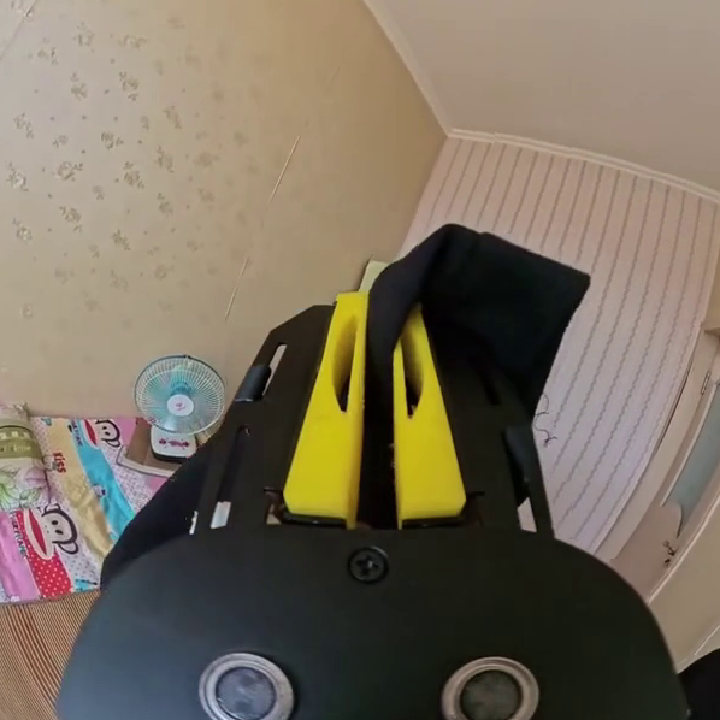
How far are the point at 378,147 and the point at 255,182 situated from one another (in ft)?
3.59

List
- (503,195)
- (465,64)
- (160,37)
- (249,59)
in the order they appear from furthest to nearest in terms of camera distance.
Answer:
(503,195), (465,64), (249,59), (160,37)

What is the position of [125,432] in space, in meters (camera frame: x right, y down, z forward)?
(-1.204, 0.418, 1.514)

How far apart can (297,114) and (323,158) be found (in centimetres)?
34.6

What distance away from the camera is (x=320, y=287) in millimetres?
2411

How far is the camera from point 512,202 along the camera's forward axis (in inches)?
93.51

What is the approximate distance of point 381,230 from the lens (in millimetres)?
2648

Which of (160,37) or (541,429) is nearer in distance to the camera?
(160,37)

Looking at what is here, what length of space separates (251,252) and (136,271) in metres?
0.66

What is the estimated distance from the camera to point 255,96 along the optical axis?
4.281 feet

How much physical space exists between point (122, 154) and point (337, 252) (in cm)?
159.7

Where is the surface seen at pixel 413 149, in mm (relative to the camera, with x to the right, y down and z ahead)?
(442, -1779, 2473)

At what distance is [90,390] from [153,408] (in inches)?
14.73

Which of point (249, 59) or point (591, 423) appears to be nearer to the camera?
point (249, 59)

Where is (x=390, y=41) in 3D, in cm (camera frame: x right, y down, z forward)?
(17.5, -221.3, 166.3)

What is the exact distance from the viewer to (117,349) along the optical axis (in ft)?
4.69

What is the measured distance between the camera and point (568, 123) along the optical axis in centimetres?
177.9

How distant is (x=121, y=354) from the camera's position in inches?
57.27

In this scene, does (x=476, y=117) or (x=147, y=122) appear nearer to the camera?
(x=147, y=122)

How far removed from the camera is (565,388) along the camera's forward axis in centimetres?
212.7

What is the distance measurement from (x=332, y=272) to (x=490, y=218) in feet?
4.54

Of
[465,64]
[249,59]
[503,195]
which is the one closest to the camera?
[249,59]

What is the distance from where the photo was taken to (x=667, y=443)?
1721 mm
